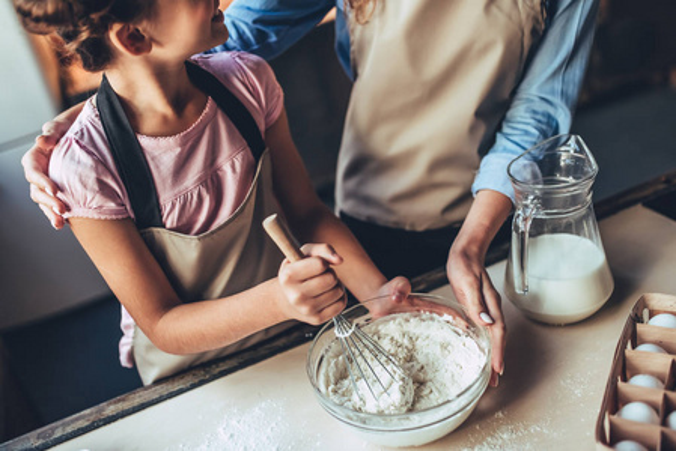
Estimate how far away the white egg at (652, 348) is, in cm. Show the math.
Opposite edges: (635, 348), (667, 351)
Actual span ≈ 4.2 cm
Span in pixels = √((667 - 635)² + (351 - 348)²) = 32 px
Focal length ≈ 600 px
Distance from the camera = focal length × actual span / span in pixels = 600 × 4.2 / 32 = 78.8 cm
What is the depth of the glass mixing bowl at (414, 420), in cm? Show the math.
Opposite edges: (306, 370), (491, 370)
Actual span ≈ 24.0 cm
Span in pixels = 491 - 306 = 185 px
Distance from the camera = focal length × actual span / span in pixels = 600 × 24.0 / 185 = 77.8 cm
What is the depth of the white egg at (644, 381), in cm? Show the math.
Opposite edges: (629, 380), (663, 385)
Actual span ≈ 4.4 cm
Span in pixels = √((663 - 629)² + (385 - 380)²) = 34 px
Distance from the camera = focal length × actual span / span in pixels = 600 × 4.4 / 34 = 77.6 cm
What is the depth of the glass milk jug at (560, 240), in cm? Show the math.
Opposite edges: (546, 139), (571, 324)
Actual span ≈ 29.4 cm
Span in pixels = √((571 - 546)² + (324 - 139)²) = 187 px
Distance from the camera = focal length × actual span / span in pixels = 600 × 29.4 / 187 = 94.3 cm
